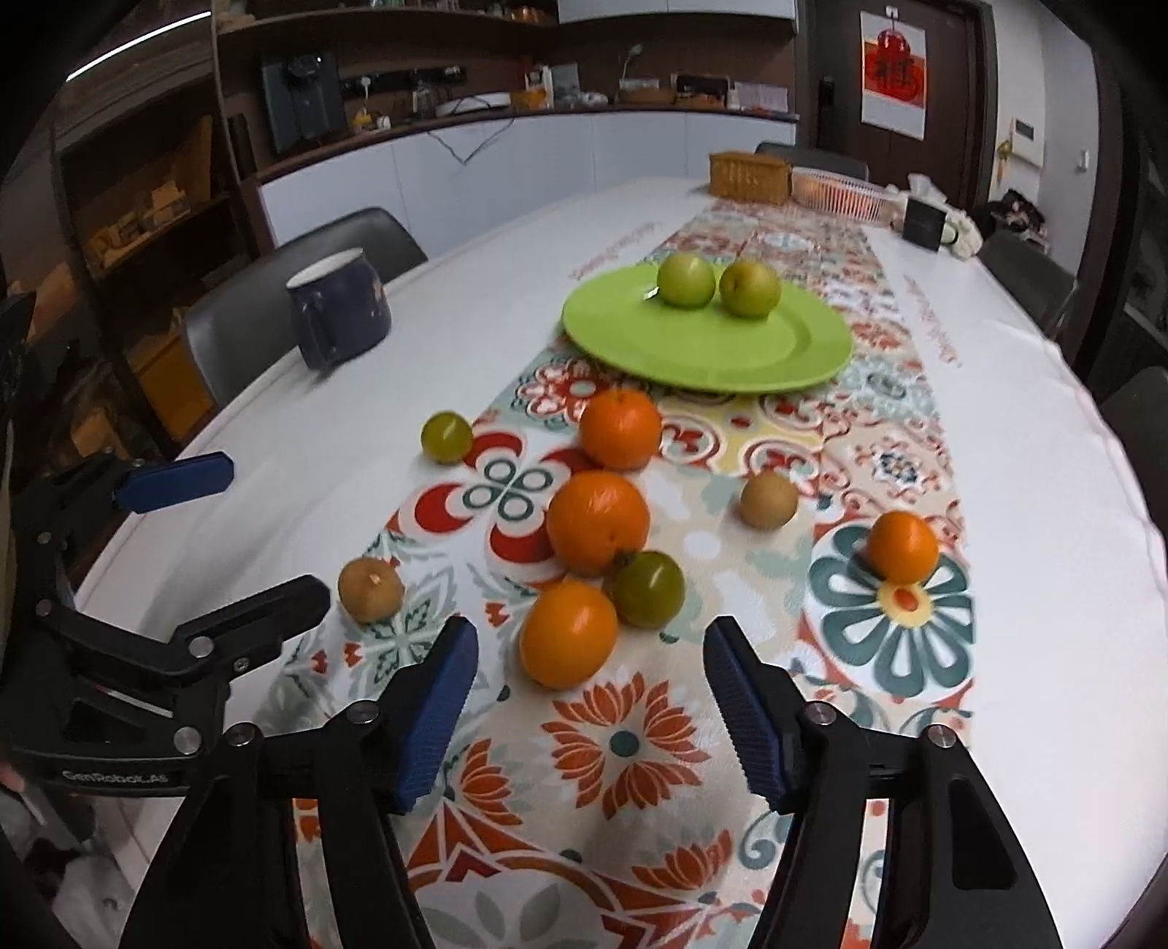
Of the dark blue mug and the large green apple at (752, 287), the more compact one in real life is the large green apple.
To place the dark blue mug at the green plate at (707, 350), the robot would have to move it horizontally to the right in the image.
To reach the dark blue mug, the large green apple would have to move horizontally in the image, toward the left.
